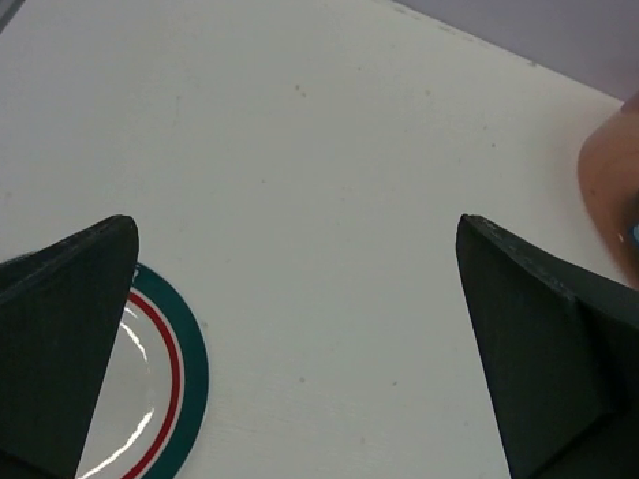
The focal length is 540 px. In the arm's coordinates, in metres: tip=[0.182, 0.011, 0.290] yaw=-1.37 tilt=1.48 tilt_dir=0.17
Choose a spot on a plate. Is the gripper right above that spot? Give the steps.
Plate: at (146, 421)
Spot straight below the gripper: (166, 406)
Offset right in the picture ~ -0.011 m
Offset up in the picture ~ -0.010 m
Picture right, in the arm's axes = (cos(yaw), sin(yaw)) = (cos(-1.37), sin(-1.37)) = (0.199, -0.980)
Picture up, in the arm's axes = (-sin(yaw), cos(yaw)) = (0.980, 0.199)
Move = offset right * picture right + offset up * picture up = -0.011 * (0.199, -0.980) + (-0.010) * (0.980, 0.199) = (-0.012, 0.009) m
New position = tip + move = (0.182, 0.011) + (-0.012, 0.009) = (0.170, 0.020) m
Length of the move = sqrt((-0.012)**2 + 0.009**2) = 0.015 m
Lined up (within 0.02 m)? 0.015 < 0.02, so yes
